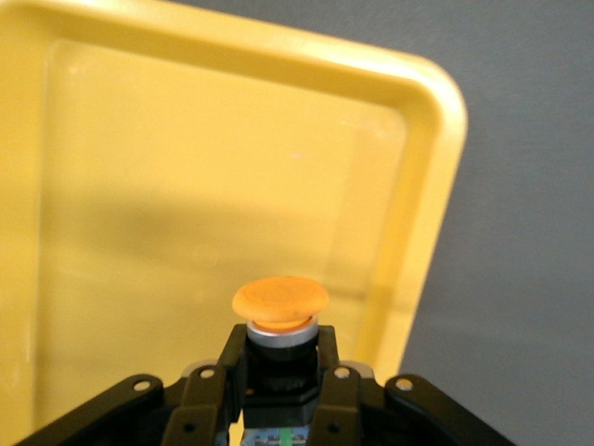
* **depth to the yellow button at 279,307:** 13.5 cm
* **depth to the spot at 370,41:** 20.8 cm
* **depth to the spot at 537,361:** 25.2 cm
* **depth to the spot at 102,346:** 24.9 cm
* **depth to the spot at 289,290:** 14.7 cm
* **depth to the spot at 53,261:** 23.5 cm
